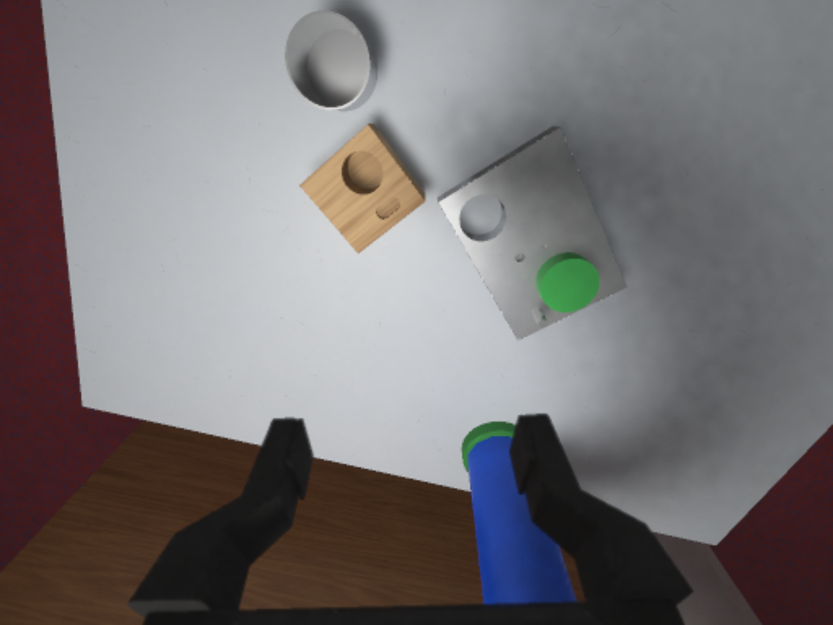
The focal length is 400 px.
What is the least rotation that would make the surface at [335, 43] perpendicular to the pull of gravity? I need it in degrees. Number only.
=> 0
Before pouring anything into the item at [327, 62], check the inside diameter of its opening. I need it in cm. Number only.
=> 6
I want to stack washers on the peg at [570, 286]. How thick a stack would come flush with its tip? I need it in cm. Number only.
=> 2
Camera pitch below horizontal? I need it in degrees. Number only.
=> 64
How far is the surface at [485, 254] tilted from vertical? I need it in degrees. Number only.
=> 90
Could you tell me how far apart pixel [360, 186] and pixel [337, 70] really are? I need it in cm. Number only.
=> 9
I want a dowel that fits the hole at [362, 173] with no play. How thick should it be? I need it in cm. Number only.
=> 4
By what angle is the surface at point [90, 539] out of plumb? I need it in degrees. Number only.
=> 0
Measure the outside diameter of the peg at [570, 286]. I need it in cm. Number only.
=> 5
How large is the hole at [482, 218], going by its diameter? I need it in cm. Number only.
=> 4
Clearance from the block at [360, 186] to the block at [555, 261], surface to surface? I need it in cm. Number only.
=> 1
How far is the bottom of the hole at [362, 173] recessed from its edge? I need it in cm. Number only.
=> 3
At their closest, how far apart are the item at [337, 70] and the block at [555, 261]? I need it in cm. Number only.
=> 10
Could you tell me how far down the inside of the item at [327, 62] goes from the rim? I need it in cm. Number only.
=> 5
